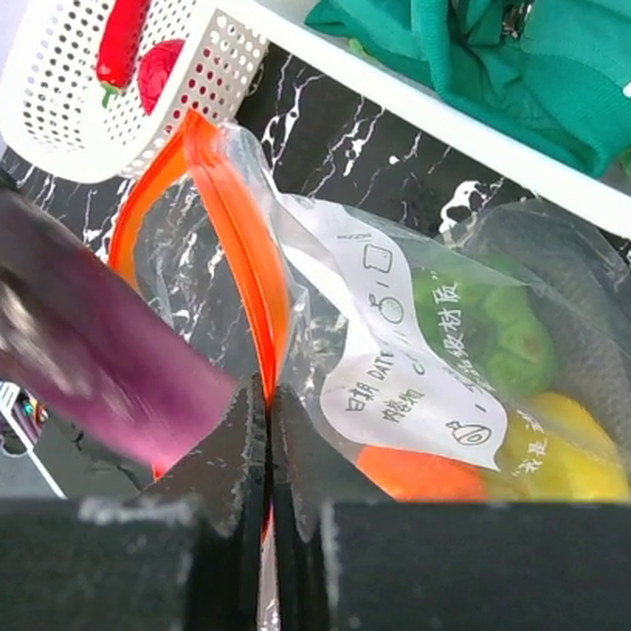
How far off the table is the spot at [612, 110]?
about 2.3 in
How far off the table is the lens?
about 13.2 in
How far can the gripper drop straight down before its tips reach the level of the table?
about 8.4 in
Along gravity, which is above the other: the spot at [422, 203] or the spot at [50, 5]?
the spot at [50, 5]
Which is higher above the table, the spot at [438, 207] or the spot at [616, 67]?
the spot at [616, 67]
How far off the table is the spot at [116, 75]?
about 0.8 in
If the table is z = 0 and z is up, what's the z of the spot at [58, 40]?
about 2.3 in
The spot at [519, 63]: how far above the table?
about 2.2 in
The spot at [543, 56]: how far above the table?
about 2.6 in
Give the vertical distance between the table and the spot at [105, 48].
about 1.3 in
